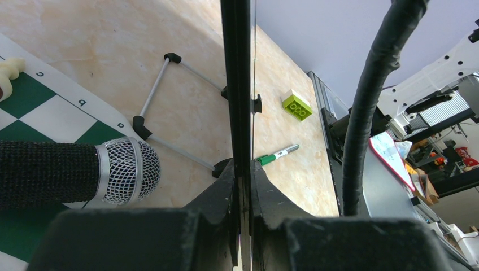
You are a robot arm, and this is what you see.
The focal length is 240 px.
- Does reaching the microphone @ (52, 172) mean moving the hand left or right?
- Confirmed: left.
